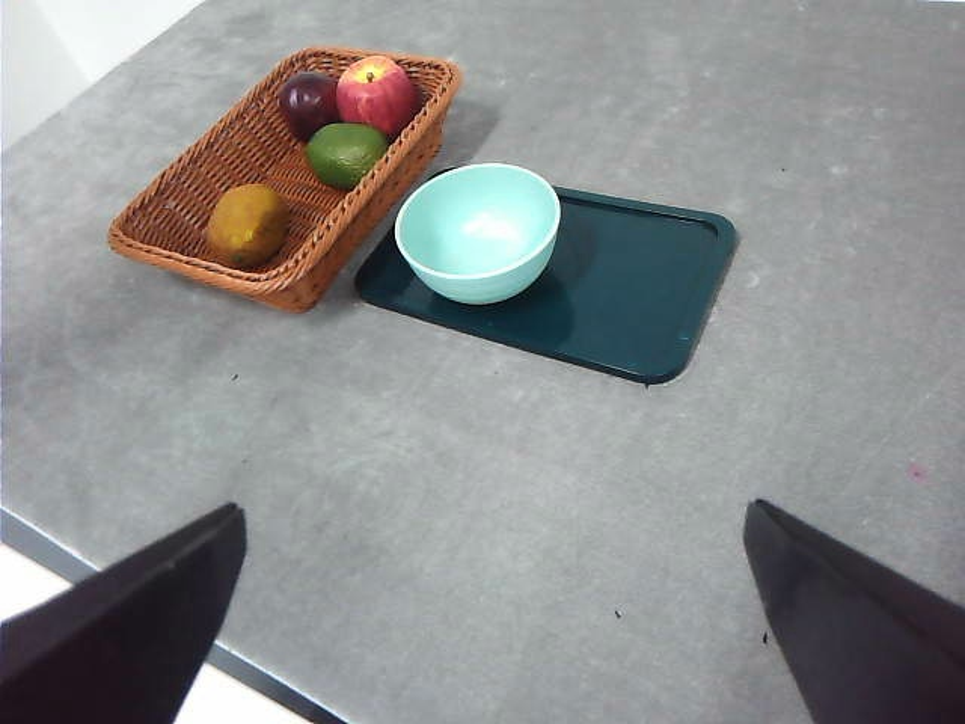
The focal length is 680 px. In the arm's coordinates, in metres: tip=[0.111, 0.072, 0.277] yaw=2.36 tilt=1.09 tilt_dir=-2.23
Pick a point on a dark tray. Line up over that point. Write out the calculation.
Dark tray: pixel (634, 288)
Going straight down, the gripper lands: below the picture
Error right in the picture ≈ 0.049 m
Error up in the picture ≈ 0.304 m
Picture right, in the arm's axes = (cos(yaw), sin(yaw)) = (cos(2.36), sin(2.36)) = (-0.710, 0.704)
Picture up, in the arm's axes = (-sin(yaw), cos(yaw)) = (-0.704, -0.710)
Move = error right × picture right + error up × picture up = 0.049 × (-0.710, 0.704) + 0.304 × (-0.704, -0.710) = (-0.249, -0.181) m
Goal = tip + move = (0.111, 0.072) + (-0.249, -0.181) = (-0.138, -0.109) m
Length of the move = √((-0.249)² + (-0.181)²) = 0.308 m
Lined up before moving (within 0.02 m)? 0.308 ≥ 0.02, so no
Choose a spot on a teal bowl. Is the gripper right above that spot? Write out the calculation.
Teal bowl: pixel (478, 230)
Going straight down, the gripper lands: below the picture
Error right in the picture ≈ -0.063 m
Error up in the picture ≈ 0.367 m
Picture right, in the arm's axes = (cos(yaw), sin(yaw)) = (cos(2.36), sin(2.36)) = (-0.710, 0.704)
Picture up, in the arm's axes = (-sin(yaw), cos(yaw)) = (-0.704, -0.710)
Move = error right × picture right + error up × picture up = -0.063 × (-0.710, 0.704) + 0.367 × (-0.704, -0.710) = (-0.214, -0.305) m
Goal = tip + move = (0.111, 0.072) + (-0.214, -0.305) = (-0.103, -0.233) m
Length of the move = √((-0.214)² + (-0.305)²) = 0.373 m
Lined up (within 0.02 m)? 0.373 ≥ 0.02, so no
